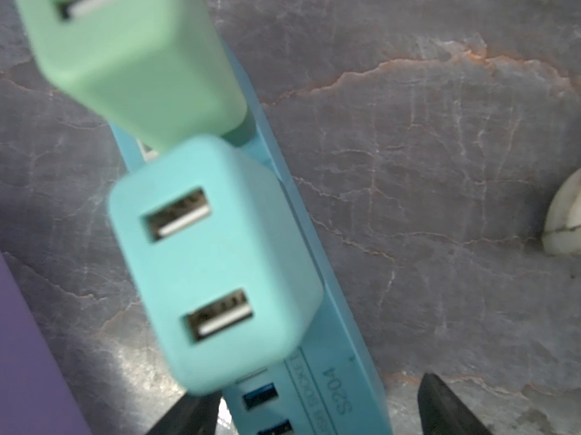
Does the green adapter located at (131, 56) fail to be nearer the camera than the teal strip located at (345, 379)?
no
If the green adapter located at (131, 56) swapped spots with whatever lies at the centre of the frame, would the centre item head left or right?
left
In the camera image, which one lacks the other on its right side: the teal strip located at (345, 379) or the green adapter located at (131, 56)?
the teal strip
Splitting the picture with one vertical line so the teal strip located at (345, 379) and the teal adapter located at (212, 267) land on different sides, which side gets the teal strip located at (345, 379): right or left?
right
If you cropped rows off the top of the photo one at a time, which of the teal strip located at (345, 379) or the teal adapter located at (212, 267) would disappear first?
the teal adapter
